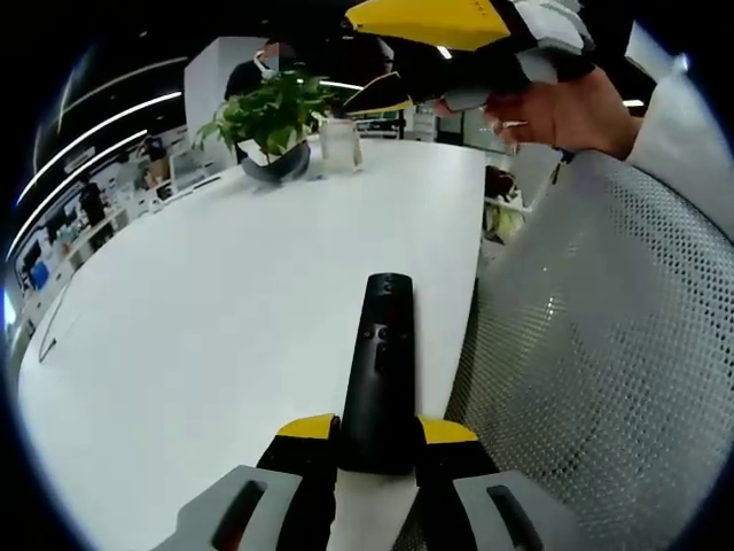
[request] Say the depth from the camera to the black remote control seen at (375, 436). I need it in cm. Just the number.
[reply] 9.8
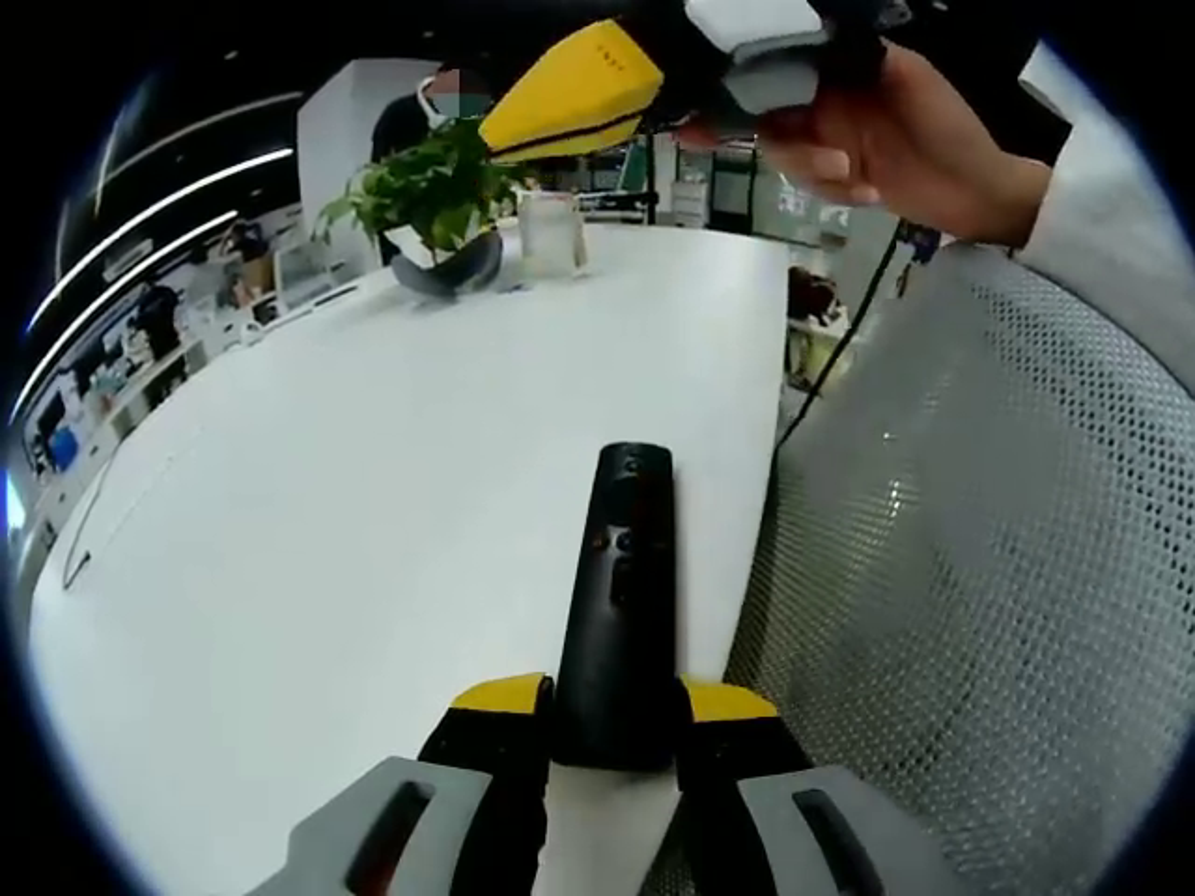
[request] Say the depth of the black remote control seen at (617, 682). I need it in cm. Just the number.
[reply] 10.4
